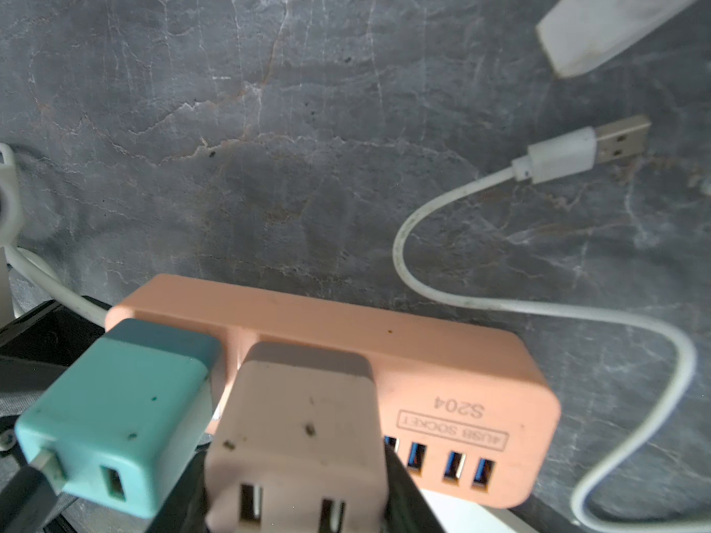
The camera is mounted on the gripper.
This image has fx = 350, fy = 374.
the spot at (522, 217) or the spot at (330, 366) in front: The spot at (330, 366)
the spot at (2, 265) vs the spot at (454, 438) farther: The spot at (2, 265)
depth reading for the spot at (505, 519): 15.3 centimetres
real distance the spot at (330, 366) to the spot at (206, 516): 4.7 centimetres
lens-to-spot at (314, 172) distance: 15.8 centimetres
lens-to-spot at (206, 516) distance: 7.4 centimetres
